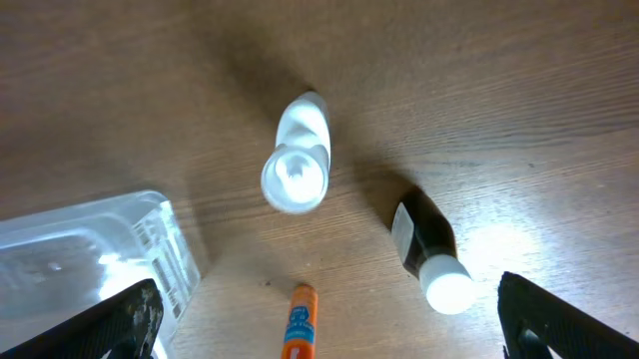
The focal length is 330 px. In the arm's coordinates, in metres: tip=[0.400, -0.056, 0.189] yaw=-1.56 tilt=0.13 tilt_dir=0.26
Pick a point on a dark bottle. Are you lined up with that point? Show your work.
Dark bottle: pixel (422, 233)
Going straight down, the gripper lands at: (321, 212)
Gap right in the image ≈ 0.072 m
Gap up in the image ≈ -0.045 m
Image right, in the arm's axes = (cos(yaw), sin(yaw)) = (cos(-1.56), sin(-1.56)) = (0.011, -1.000)
Image up, in the arm's axes = (-sin(yaw), cos(yaw)) = (1.000, 0.011)
Move = gap right × image right + gap up × image up = 0.072 × (0.011, -1.000) + (-0.045) × (1.000, 0.011) = (-0.044, -0.072) m
Target = tip + move = (0.400, -0.056) + (-0.044, -0.072) = (0.356, -0.128) m
Length of the move = √((-0.044)² + (-0.072)²) = 0.084 m
Lined up (within 0.02 m)? 0.084 ≥ 0.02, so no
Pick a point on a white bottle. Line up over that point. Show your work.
White bottle: pixel (298, 164)
Going straight down, the gripper lands at: (321, 212)
Gap right in the image ≈ -0.011 m
Gap up in the image ≈ 0.025 m
Image right, in the arm's axes = (cos(yaw), sin(yaw)) = (cos(-1.56), sin(-1.56)) = (0.011, -1.000)
Image up, in the arm's axes = (-sin(yaw), cos(yaw)) = (1.000, 0.011)
Move = gap right × image right + gap up × image up = -0.011 × (0.011, -1.000) + 0.025 × (1.000, 0.011) = (0.025, 0.011) m
Target = tip + move = (0.400, -0.056) + (0.025, 0.011) = (0.425, -0.045) m
Length of the move = √(0.025² + 0.011²) = 0.027 m
Already lined up (within 0.02 m)? 0.027 ≥ 0.02, so no
